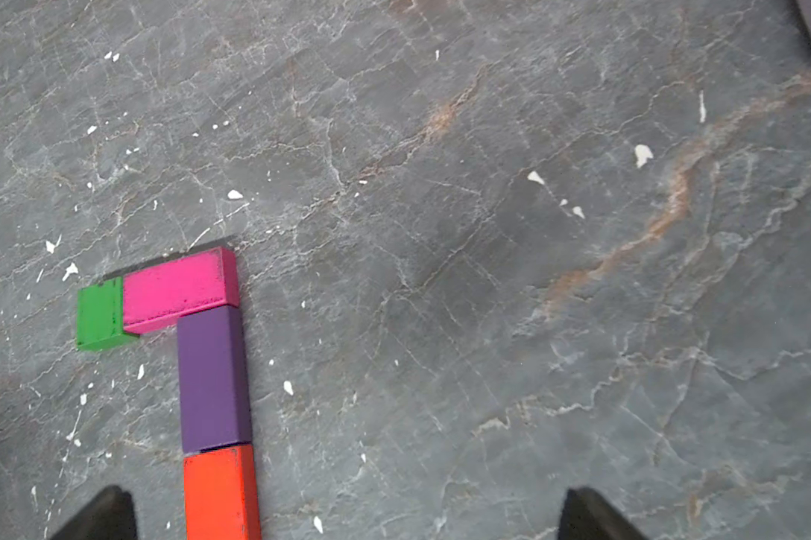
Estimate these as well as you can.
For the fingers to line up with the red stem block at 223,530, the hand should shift 0.06 metres left.
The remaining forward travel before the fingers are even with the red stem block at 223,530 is 0.08 metres.
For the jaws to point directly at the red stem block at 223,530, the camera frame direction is down.
